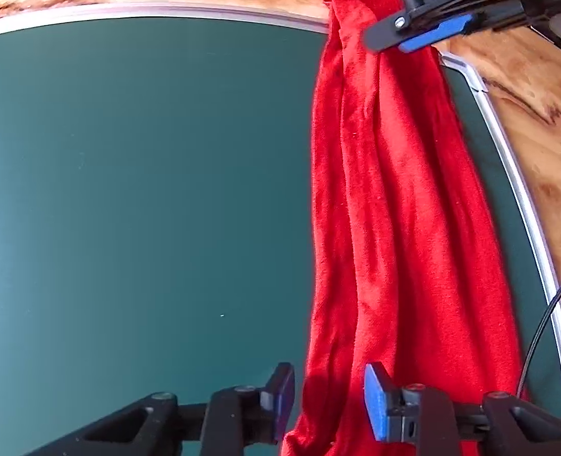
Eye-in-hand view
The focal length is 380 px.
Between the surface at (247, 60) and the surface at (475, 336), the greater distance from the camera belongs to the surface at (247, 60).
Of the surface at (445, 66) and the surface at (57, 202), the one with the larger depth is the surface at (445, 66).
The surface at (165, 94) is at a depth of 9 inches.
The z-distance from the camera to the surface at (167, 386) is 6 inches.
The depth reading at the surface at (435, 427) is 3 inches.
